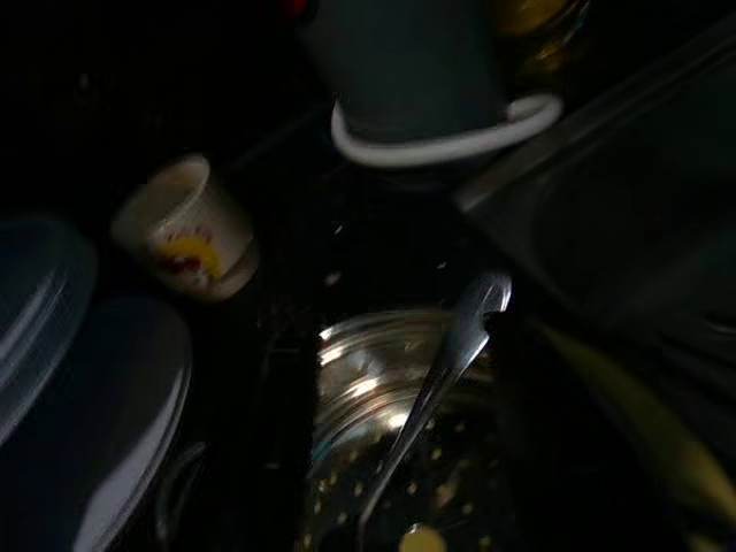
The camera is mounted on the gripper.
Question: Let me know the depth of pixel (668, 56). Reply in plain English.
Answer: The range from the camera to pixel (668, 56) is 14.9 inches.

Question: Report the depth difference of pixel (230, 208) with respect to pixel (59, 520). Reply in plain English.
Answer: Pixel (230, 208) is farther from the camera than pixel (59, 520) by 4.2 inches.

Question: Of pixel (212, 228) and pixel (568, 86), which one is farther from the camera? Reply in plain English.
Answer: As for pixel (568, 86) and pixel (212, 228), the farther away is pixel (568, 86).

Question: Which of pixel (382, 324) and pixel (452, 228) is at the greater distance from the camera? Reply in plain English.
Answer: Comparing pixel (452, 228) and pixel (382, 324), the more distant object is pixel (452, 228).

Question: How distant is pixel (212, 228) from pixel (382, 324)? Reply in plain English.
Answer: The actual distance between pixel (382, 324) and pixel (212, 228) is close to 6.9 inches.

